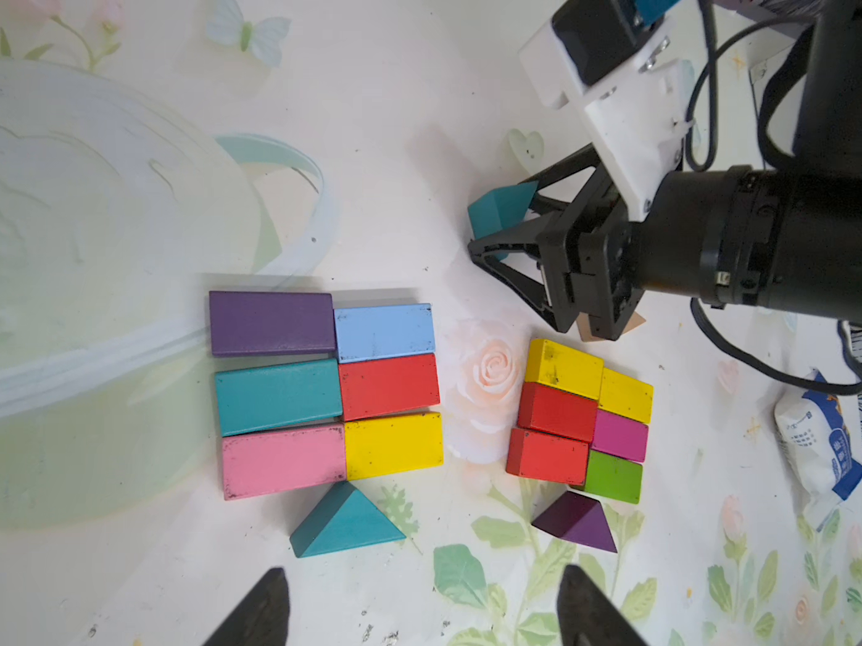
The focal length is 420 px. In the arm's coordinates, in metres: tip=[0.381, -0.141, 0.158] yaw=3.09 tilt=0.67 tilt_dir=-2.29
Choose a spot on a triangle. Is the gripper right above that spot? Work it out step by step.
Triangle: pixel (344, 522)
Going straight down, the gripper lands at: (316, 472)
Error right in the image ≈ 0.012 m
Error up in the image ≈ -0.021 m
Image right, in the arm's axes = (cos(yaw), sin(yaw)) = (cos(3.09), sin(3.09)) = (-0.999, 0.052)
Image up, in the arm's axes = (-sin(yaw), cos(yaw)) = (-0.052, -0.999)
Move = error right * image right + error up * image up = 0.012 * (-0.999, 0.052) + (-0.021) * (-0.052, -0.999) = (-0.011, 0.022) m
New position = tip + move = (0.381, -0.141) + (-0.011, 0.022) = (0.370, -0.119) m
Distance to move = sqrt((-0.011)^2 + 0.022^2) = 0.025 m
Lined up (within 0.02 m)? 0.025 >= 0.02, so no
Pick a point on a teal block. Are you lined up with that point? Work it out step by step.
Teal block: pixel (270, 397)
Going straight down, the gripper lands at: (316, 472)
Error right in the image ≈ -0.022 m
Error up in the image ≈ 0.038 m
Image right, in the arm's axes = (cos(yaw), sin(yaw)) = (cos(3.09), sin(3.09)) = (-0.999, 0.052)
Image up, in the arm's axes = (-sin(yaw), cos(yaw)) = (-0.052, -0.999)
Move = error right * image right + error up * image up = -0.022 * (-0.999, 0.052) + 0.038 * (-0.052, -0.999) = (0.020, -0.039) m
New position = tip + move = (0.381, -0.141) + (0.020, -0.039) = (0.401, -0.180) m
Distance to move = sqrt(0.020^2 + (-0.039)^2) = 0.044 m
Lined up (within 0.02 m)? 0.044 >= 0.02, so no
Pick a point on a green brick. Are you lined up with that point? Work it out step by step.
Green brick: pixel (611, 476)
Going straight down, the gripper lands at: (316, 472)
Error right in the image ≈ 0.221 m
Error up in the image ≈ -0.026 m
Image right, in the arm's axes = (cos(yaw), sin(yaw)) = (cos(3.09), sin(3.09)) = (-0.999, 0.052)
Image up, in the arm's axes = (-sin(yaw), cos(yaw)) = (-0.052, -0.999)
Move = error right * image right + error up * image up = 0.221 * (-0.999, 0.052) + (-0.026) * (-0.052, -0.999) = (-0.219, 0.037) m
New position = tip + move = (0.381, -0.141) + (-0.219, 0.037) = (0.162, -0.104) m
Distance to move = sqrt((-0.219)^2 + 0.037^2) = 0.222 m
Lined up (within 0.02 m)? 0.222 >= 0.02, so no
